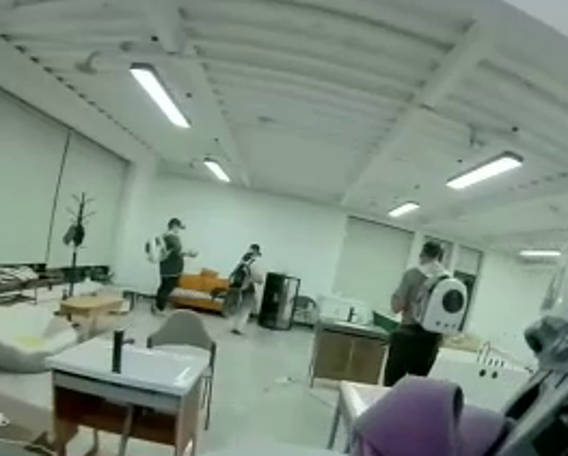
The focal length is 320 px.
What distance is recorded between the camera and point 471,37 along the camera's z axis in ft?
5.498

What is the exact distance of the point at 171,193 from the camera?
552.7 centimetres

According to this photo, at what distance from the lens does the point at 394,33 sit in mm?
2040

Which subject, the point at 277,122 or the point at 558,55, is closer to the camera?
the point at 558,55

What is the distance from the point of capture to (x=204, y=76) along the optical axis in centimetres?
312.5

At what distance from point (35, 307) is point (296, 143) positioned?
140.26 inches

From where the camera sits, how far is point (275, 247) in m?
5.274

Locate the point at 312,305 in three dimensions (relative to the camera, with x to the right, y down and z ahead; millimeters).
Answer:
(430, 1217, 5066)

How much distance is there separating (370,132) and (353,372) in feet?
8.750

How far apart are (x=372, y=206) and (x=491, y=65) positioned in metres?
3.229

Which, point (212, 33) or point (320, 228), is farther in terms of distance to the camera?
point (320, 228)

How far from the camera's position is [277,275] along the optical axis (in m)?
5.153

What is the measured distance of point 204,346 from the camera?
2378mm

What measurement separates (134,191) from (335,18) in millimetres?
4505

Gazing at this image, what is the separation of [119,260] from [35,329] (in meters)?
2.542

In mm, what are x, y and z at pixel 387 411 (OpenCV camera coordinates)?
(62, 110, 169)

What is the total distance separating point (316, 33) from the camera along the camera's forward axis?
2278 millimetres

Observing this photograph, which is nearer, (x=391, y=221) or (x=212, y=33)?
(x=212, y=33)

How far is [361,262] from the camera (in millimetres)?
5058

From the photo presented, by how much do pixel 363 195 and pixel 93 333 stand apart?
4.243 metres

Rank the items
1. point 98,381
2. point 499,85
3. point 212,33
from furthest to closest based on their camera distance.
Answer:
point 212,33, point 499,85, point 98,381

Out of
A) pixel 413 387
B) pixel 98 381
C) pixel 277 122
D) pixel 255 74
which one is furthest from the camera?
pixel 277 122

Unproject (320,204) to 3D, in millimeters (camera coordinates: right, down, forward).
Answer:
(581, -392, 5350)
